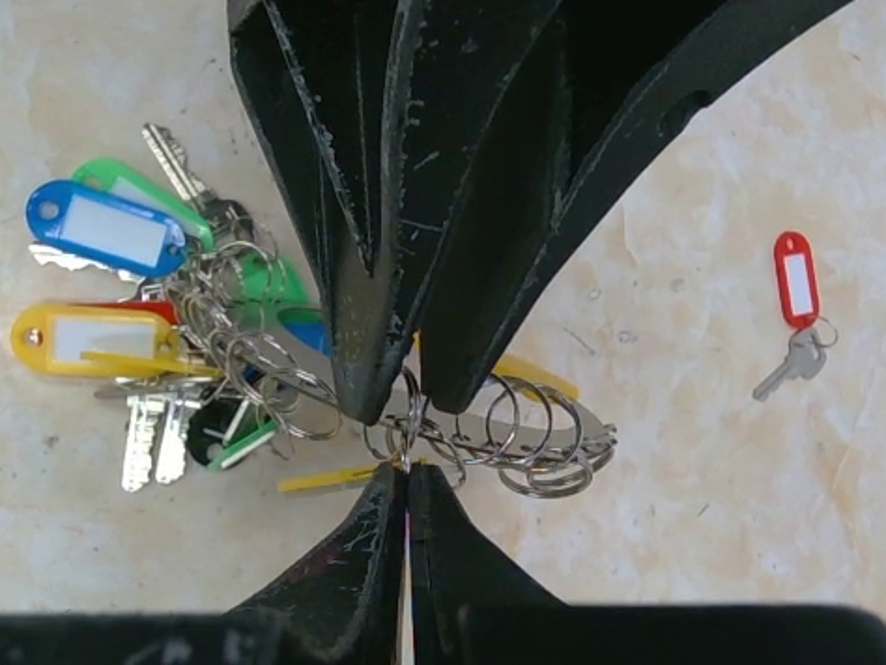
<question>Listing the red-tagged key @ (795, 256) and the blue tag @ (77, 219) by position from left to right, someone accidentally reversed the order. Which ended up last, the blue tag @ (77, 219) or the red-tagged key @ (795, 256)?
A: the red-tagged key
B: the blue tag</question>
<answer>B: the blue tag</answer>
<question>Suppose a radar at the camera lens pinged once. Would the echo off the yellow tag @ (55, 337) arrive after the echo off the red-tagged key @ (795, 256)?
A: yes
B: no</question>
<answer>B: no</answer>
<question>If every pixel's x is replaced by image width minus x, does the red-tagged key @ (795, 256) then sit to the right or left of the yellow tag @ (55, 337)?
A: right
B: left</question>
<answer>B: left</answer>
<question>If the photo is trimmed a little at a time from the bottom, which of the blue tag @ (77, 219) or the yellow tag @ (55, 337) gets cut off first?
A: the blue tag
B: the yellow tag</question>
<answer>B: the yellow tag</answer>
